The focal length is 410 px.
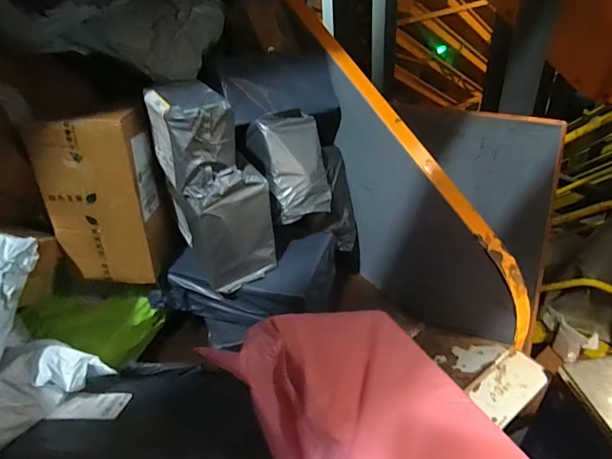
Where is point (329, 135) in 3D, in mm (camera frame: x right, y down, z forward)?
(47, -191, 825)

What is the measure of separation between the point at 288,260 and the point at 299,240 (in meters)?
0.058

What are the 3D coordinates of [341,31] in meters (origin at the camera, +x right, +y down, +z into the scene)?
(0.156, -0.876, 1.799)

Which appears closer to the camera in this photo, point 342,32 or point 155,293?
point 155,293

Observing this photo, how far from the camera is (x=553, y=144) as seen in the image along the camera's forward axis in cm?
119.9

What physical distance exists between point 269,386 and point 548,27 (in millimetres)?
1233

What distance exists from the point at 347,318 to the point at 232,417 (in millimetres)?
186

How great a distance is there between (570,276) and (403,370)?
1.307 m

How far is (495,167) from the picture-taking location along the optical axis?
1367mm

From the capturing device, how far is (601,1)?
5.995 feet

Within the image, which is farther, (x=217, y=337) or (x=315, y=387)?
(x=217, y=337)

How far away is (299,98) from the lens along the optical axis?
29.39 inches

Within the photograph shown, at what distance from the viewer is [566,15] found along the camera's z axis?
2074mm

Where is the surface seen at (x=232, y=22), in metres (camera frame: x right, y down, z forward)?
(-0.141, -0.393, 0.775)

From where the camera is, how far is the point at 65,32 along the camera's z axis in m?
0.676

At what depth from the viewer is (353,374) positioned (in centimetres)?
43.6

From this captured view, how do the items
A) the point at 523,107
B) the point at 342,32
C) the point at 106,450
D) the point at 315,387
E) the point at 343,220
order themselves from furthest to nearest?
the point at 342,32 > the point at 523,107 > the point at 343,220 > the point at 106,450 > the point at 315,387

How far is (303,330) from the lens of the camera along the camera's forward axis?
0.491 meters

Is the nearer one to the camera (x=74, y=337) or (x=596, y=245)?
(x=74, y=337)

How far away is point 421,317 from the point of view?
2.707ft

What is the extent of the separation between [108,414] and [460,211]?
1.919ft

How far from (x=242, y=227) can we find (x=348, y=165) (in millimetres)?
315

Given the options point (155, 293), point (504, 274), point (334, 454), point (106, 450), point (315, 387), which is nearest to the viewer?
point (334, 454)
